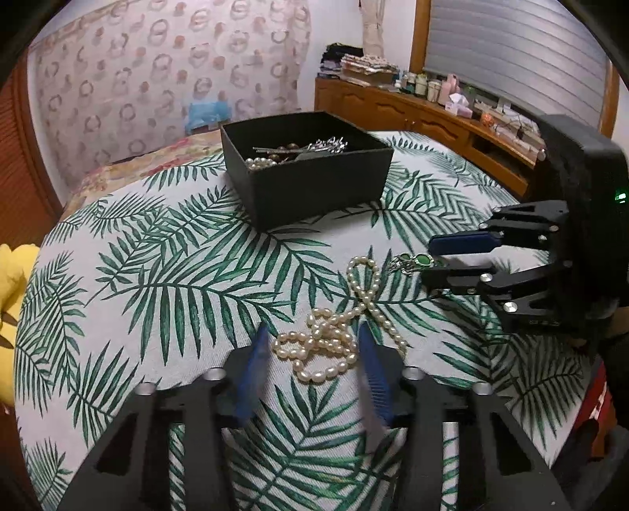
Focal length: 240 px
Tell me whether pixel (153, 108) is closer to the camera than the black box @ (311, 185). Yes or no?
no

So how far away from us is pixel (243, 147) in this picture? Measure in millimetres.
Approximately 236 millimetres.

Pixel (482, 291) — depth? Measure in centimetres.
Pixel (482, 291) sits about 12.3 centimetres away.

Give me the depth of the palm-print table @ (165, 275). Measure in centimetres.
Roughly 15.7 centimetres.

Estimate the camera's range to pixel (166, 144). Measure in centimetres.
Around 150.8 centimetres.

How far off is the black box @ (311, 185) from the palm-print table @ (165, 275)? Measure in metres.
I get 0.129 metres.

